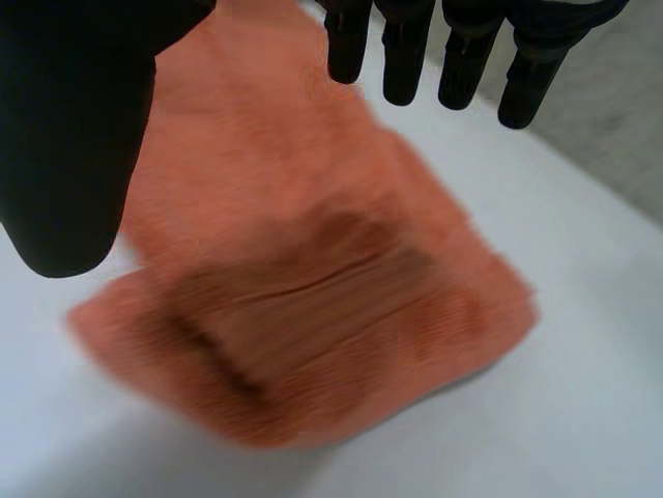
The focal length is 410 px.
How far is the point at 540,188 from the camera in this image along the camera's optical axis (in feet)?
1.670

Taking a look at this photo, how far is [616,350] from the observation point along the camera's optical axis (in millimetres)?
342

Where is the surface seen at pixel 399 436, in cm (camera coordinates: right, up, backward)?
(4.1, -10.8, -23.0)

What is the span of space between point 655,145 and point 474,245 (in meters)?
0.391

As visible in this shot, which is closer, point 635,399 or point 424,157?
point 635,399

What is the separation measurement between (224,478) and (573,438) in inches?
8.83

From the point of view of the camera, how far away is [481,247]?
0.369 m

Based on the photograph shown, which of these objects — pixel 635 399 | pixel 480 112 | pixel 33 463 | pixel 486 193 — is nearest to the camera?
pixel 33 463

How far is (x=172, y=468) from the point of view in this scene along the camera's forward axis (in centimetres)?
19.0

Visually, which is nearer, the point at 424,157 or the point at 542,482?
the point at 542,482

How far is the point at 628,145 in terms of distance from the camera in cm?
57.1

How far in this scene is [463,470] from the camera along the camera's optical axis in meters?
0.229

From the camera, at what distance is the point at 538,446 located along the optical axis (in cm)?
25.4

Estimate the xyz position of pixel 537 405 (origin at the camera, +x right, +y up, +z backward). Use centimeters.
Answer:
(14.2, -10.8, -27.5)

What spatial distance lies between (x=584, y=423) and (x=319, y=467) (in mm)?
194

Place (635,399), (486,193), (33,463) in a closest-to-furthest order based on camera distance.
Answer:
1. (33,463)
2. (635,399)
3. (486,193)

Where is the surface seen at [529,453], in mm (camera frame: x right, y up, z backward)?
(124, -128, -249)

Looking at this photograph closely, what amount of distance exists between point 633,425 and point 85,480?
1.140 feet

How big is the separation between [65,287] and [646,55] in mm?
697

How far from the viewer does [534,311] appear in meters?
0.334

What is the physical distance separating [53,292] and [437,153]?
396 mm

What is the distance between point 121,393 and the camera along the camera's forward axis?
0.204 meters

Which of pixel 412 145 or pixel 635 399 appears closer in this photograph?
pixel 635 399
